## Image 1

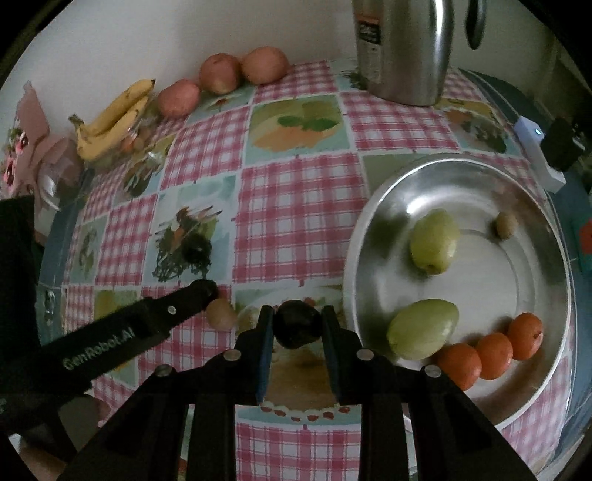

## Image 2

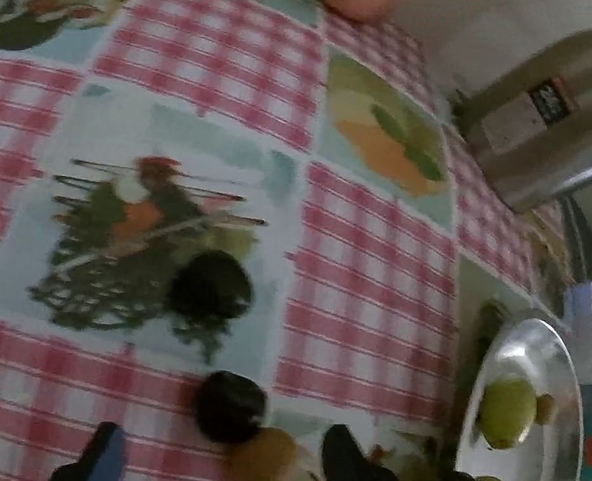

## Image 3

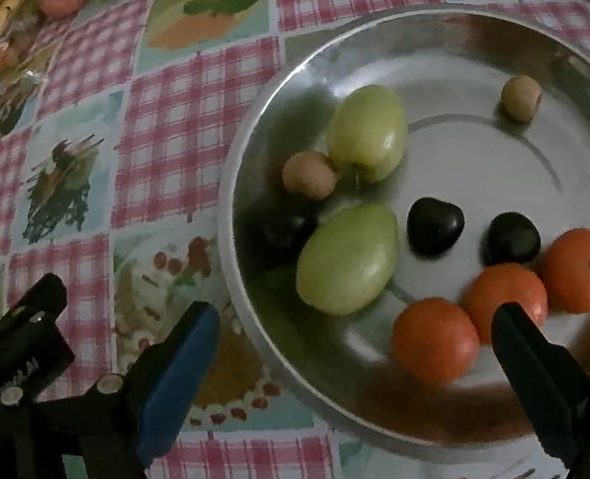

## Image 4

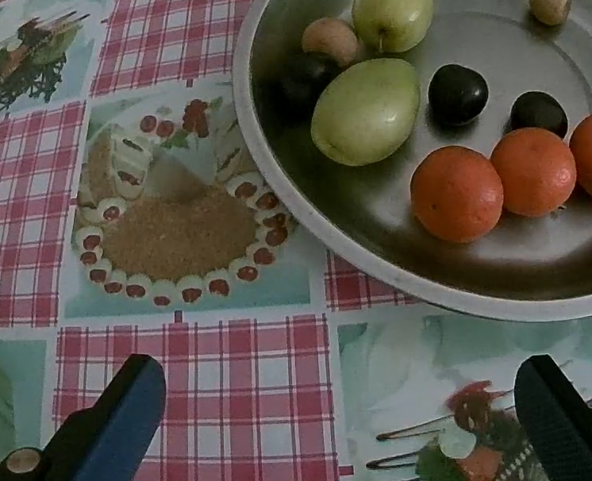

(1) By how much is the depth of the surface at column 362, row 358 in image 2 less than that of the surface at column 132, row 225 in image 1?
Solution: 7 cm
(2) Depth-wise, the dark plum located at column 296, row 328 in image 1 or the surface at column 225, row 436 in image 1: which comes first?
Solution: the surface at column 225, row 436 in image 1
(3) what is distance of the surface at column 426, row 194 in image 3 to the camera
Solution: 18 cm
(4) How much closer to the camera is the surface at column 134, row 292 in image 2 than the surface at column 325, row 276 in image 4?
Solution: 6 cm
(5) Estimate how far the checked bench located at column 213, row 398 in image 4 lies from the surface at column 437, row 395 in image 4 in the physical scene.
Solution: 9 cm
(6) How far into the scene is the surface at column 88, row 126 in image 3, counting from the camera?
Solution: 26 cm
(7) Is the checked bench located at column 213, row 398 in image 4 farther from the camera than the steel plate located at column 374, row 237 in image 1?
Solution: yes
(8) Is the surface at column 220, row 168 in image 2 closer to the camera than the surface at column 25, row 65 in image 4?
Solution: yes
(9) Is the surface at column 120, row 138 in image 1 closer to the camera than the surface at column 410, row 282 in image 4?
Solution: no
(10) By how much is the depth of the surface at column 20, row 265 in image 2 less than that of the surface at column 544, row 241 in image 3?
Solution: 4 cm
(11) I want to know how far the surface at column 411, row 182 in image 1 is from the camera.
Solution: 16 cm
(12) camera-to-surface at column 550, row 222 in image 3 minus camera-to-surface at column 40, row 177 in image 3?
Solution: -10 cm
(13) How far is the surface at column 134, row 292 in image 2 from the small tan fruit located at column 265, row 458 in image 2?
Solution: 8 cm
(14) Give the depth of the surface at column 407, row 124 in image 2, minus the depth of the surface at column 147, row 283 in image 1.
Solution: 6 cm
